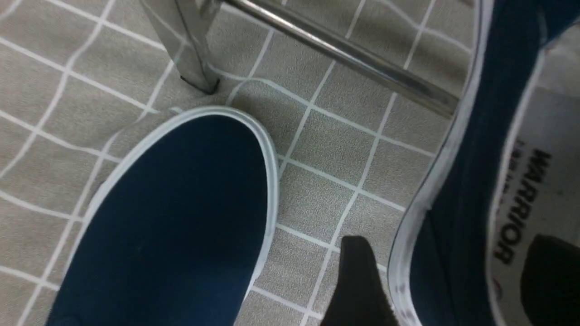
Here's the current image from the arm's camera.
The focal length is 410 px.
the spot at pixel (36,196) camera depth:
9 inches
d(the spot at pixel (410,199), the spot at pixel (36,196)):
9 inches
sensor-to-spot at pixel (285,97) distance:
10 inches
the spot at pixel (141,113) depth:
10 inches
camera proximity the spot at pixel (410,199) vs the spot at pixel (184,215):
the spot at pixel (184,215)
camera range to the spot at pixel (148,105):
10 inches
